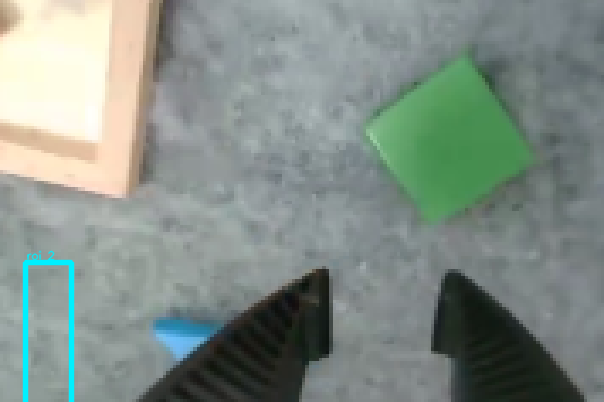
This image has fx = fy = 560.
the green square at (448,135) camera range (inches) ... 6.1
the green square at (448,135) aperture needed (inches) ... 1.4
